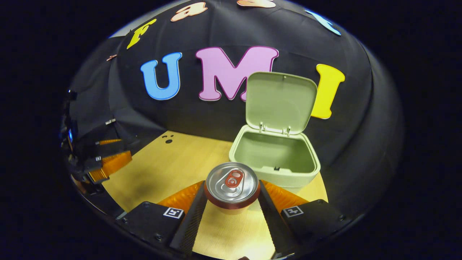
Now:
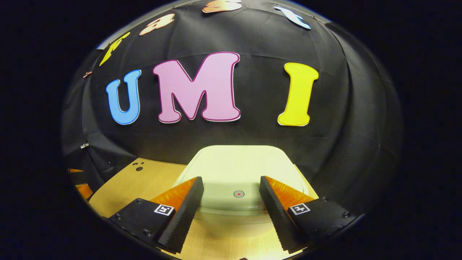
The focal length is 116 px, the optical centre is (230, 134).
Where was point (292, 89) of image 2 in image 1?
[320, 86]
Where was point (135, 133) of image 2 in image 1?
[170, 109]
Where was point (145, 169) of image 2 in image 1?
[175, 142]
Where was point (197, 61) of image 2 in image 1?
[239, 51]
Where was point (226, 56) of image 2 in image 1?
[266, 51]
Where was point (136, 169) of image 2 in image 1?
[166, 141]
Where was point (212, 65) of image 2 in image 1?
[254, 56]
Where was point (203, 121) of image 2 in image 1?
[241, 102]
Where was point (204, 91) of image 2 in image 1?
[245, 77]
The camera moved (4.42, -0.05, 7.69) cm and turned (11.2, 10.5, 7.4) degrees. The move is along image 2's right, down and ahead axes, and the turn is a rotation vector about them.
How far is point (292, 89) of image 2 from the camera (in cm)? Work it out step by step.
Same point in image 1: (320, 86)
Lens distortion: too large to triangulate
Depth ~ 35.6 cm
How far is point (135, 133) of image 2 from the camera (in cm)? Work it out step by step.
Same point in image 1: (170, 109)
Lens distortion: too large to triangulate
Depth ~ 47.8 cm
